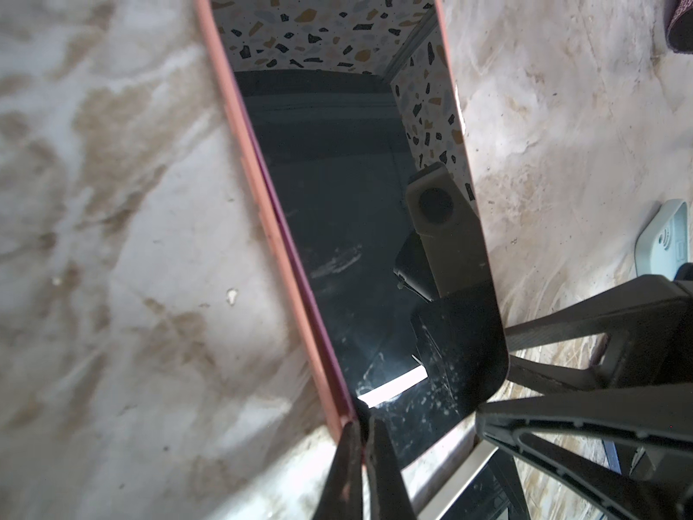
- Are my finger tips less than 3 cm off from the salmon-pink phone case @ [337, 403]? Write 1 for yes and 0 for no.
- 1
